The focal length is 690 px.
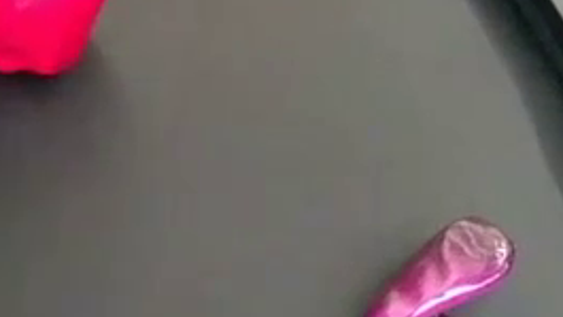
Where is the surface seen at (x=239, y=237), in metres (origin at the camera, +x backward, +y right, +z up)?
(-0.243, -0.015, -0.028)

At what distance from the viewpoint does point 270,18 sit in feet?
1.016

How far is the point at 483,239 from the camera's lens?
24.4cm

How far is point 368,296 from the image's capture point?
0.244 meters

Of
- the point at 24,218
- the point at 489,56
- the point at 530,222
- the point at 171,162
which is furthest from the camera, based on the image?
the point at 489,56

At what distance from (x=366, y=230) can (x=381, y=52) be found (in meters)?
0.091

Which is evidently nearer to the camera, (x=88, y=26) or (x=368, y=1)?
(x=88, y=26)

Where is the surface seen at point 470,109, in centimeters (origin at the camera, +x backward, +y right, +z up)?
(-30.9, 7.6, 1.9)

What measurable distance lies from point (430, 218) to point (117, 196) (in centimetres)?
11.7

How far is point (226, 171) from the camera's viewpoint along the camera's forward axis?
258 millimetres

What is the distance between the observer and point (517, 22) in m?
0.349

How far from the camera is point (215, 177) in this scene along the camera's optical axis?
255mm

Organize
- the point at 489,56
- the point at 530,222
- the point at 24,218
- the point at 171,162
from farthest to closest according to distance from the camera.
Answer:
the point at 489,56, the point at 530,222, the point at 171,162, the point at 24,218

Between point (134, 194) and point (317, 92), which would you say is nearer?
point (134, 194)

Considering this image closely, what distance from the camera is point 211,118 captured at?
27.0cm

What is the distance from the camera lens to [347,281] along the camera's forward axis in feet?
0.805

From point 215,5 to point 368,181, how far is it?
0.334ft

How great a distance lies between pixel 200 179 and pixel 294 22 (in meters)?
0.095

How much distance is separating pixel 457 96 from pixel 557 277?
8.5 cm

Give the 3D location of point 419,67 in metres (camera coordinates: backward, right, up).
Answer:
(-0.315, 0.057, 0.038)

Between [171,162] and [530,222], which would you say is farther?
[530,222]

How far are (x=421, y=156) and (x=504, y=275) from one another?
0.205 ft

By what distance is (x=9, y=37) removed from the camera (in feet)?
0.751
